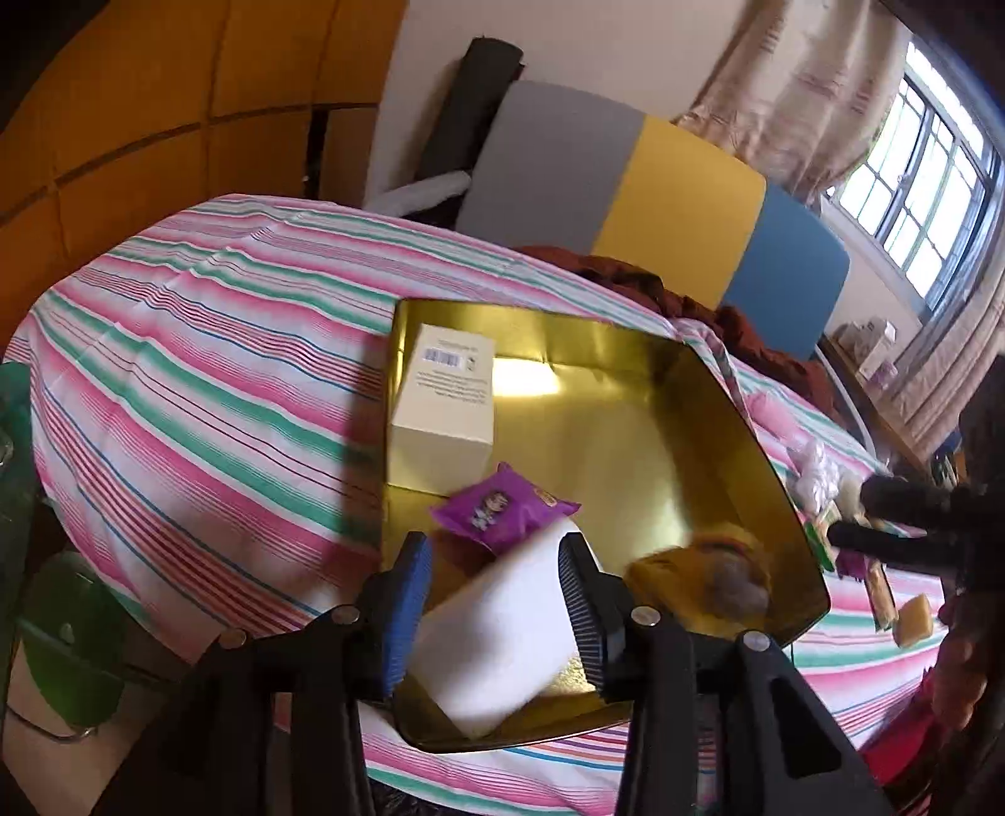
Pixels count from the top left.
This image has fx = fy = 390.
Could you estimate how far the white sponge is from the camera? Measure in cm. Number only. 14
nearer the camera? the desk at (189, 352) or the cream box cream box
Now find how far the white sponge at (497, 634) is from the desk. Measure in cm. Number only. 31
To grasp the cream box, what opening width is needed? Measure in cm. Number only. 5
